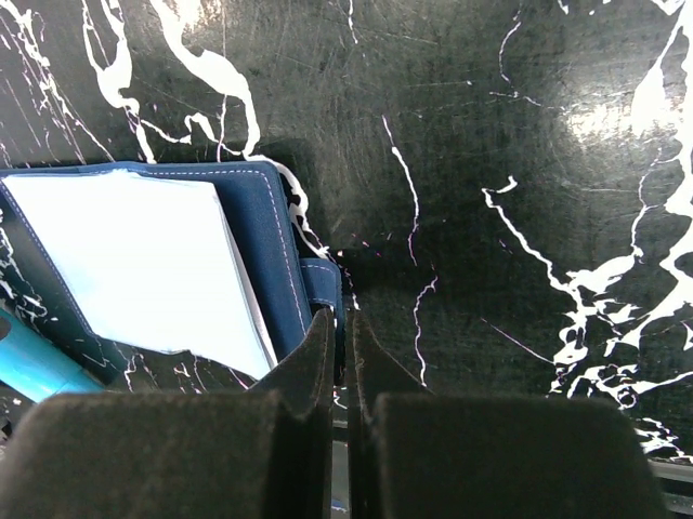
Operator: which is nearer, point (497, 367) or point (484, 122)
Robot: Point (484, 122)
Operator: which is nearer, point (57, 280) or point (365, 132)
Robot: Point (365, 132)
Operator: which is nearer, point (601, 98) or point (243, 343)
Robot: Point (601, 98)
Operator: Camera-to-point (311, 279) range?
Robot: 0.172 meters
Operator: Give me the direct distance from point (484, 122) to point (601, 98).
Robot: 0.030 meters
